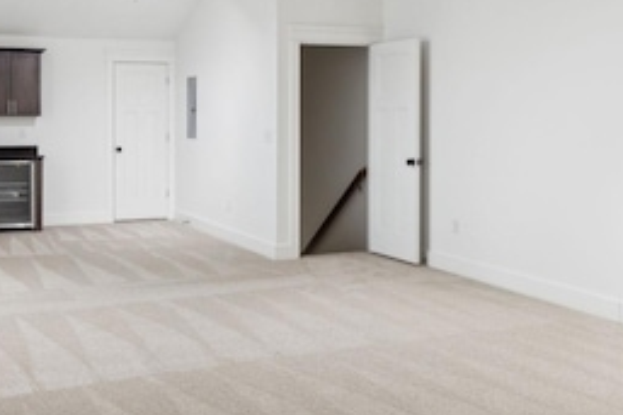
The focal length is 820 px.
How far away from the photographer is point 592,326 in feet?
17.8

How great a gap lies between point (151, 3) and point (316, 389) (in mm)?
6366

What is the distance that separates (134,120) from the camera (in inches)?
407

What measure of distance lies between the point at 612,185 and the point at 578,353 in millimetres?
1247

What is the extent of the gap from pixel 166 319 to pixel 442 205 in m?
2.81

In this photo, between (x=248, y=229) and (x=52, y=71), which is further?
(x=52, y=71)

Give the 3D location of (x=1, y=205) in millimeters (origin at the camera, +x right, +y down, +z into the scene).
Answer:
(-3615, -43, 9466)

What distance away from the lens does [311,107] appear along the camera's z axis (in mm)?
9717

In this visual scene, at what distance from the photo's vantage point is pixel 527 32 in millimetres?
6093

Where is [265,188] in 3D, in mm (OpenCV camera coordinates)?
(-448, -203, 7870)

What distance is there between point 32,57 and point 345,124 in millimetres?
3798

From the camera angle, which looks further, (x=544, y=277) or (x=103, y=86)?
(x=103, y=86)

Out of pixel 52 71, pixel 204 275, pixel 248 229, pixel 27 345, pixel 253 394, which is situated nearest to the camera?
pixel 253 394

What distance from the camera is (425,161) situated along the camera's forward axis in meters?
7.36

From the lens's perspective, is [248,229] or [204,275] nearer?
[204,275]

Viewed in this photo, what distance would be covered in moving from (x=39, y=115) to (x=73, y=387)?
6.33m

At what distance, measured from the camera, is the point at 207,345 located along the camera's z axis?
16.1 feet

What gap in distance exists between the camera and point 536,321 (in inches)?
219

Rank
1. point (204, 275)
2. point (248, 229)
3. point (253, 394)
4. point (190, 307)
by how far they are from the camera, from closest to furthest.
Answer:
point (253, 394) → point (190, 307) → point (204, 275) → point (248, 229)

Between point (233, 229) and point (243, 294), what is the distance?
2.47 metres

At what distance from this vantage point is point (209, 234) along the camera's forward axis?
30.4 feet

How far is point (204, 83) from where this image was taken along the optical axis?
9.29 metres

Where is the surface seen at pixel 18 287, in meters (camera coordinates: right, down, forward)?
(-2.30, 0.61, 6.46)
